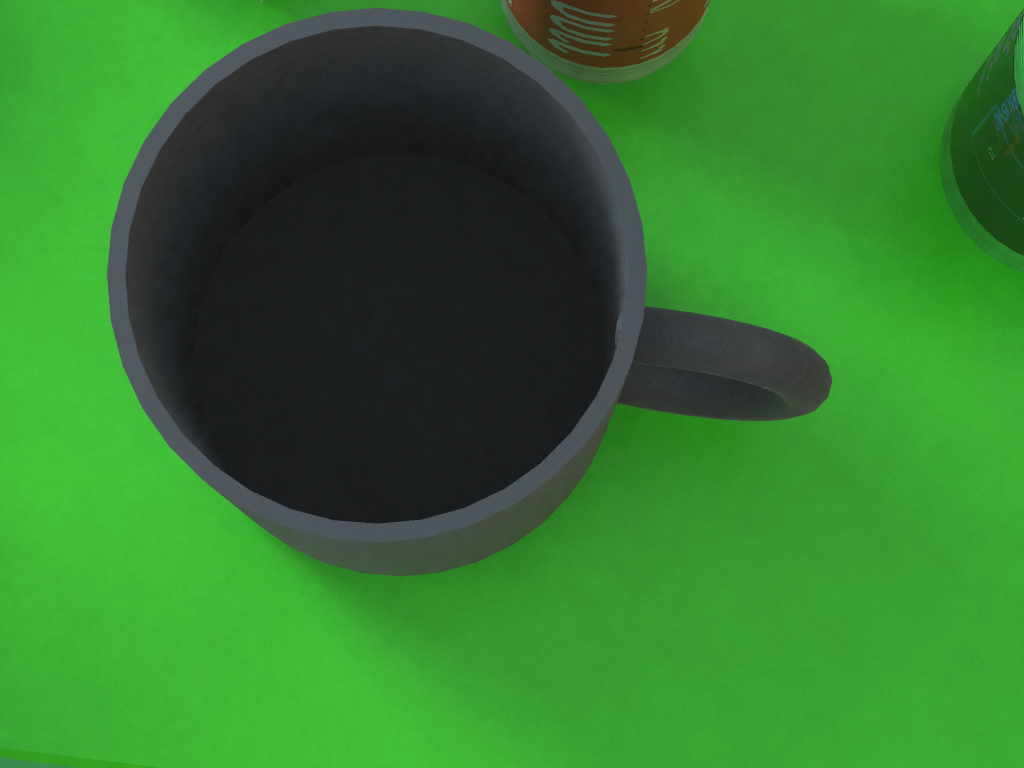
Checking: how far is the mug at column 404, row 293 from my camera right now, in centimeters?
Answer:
59.1
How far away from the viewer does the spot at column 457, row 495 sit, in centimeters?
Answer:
58.6
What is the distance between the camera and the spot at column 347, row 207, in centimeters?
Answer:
59.3
